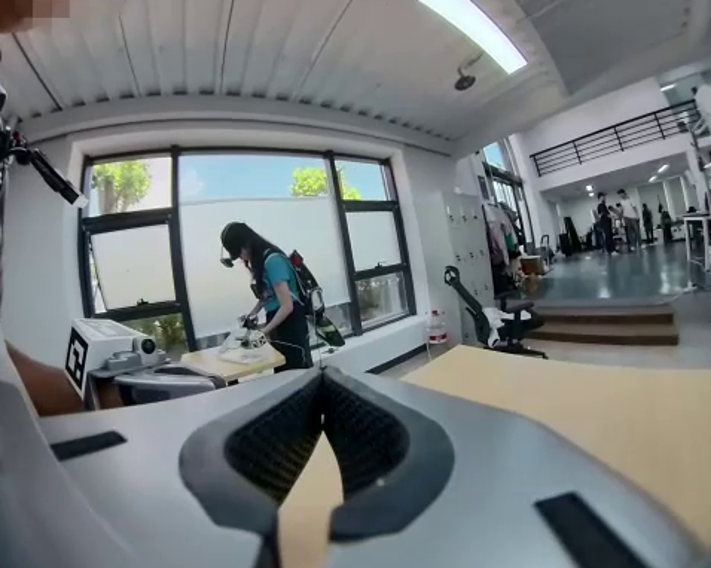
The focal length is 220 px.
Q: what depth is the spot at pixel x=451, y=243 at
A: About 237 cm
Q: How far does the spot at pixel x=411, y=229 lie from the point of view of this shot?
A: About 284 cm
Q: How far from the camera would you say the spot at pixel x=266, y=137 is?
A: About 179 cm
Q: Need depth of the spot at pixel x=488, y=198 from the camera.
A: About 380 cm
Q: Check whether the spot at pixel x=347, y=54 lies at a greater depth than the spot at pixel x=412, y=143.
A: No
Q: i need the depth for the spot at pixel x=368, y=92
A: About 182 cm
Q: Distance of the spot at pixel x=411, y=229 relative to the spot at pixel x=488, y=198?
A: About 222 cm
